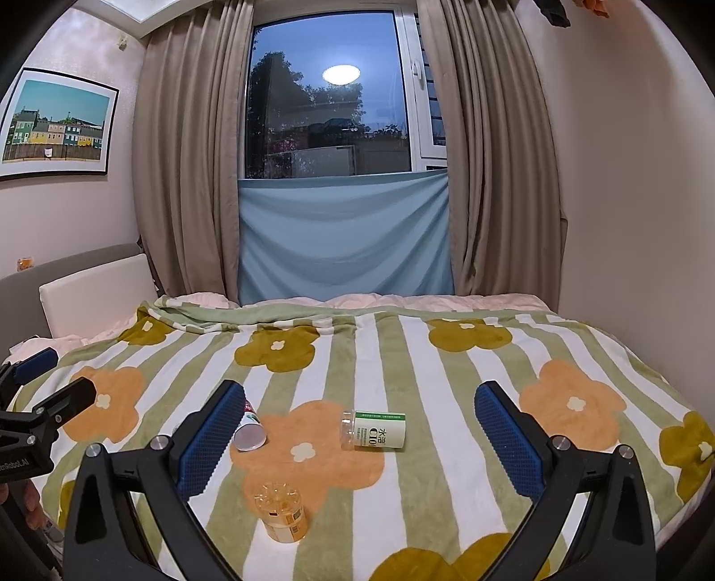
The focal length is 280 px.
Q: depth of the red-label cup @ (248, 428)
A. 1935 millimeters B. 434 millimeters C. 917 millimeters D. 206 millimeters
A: B
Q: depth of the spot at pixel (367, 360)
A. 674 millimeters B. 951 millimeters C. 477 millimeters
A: A
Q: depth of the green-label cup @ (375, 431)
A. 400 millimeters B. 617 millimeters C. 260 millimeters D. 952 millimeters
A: A
